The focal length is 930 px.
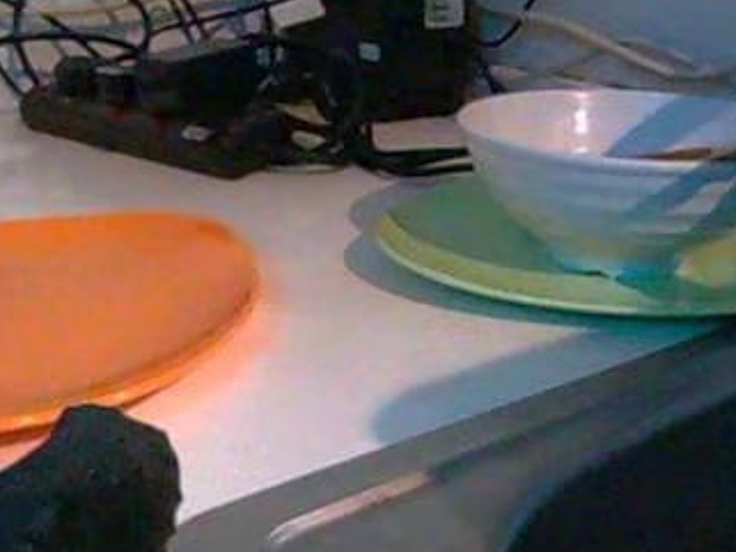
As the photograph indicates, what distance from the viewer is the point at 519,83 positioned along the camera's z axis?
765mm

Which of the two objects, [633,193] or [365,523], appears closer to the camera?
[365,523]

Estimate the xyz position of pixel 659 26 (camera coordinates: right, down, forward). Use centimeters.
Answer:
(20.1, -17.2, 64.4)

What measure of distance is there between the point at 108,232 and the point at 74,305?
0.262 feet

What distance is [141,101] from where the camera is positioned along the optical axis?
0.676 m

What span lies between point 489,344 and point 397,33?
1.448ft

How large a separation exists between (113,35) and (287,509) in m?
0.686

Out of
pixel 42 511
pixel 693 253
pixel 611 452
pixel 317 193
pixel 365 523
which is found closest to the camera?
pixel 42 511

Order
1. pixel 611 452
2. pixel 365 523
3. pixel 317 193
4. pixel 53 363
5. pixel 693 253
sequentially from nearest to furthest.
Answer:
pixel 365 523
pixel 611 452
pixel 53 363
pixel 693 253
pixel 317 193

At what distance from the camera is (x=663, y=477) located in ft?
1.033

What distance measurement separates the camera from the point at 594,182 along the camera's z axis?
379 mm

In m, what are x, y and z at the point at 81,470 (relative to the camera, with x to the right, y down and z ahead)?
(-0.025, 0.017, 0.081)

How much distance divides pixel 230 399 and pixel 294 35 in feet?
1.674

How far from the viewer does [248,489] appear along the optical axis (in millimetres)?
272

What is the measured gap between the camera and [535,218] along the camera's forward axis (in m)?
0.414

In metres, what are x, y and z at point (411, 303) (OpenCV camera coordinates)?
(0.019, 0.012, 0.411)

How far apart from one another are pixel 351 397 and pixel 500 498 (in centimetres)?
7.8

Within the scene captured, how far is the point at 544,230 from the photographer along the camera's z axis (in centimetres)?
41.6

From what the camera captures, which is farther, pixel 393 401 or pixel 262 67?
pixel 262 67

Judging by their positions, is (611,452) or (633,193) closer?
(611,452)

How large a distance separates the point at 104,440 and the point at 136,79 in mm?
593

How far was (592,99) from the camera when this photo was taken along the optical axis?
500mm

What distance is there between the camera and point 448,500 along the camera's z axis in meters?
0.265
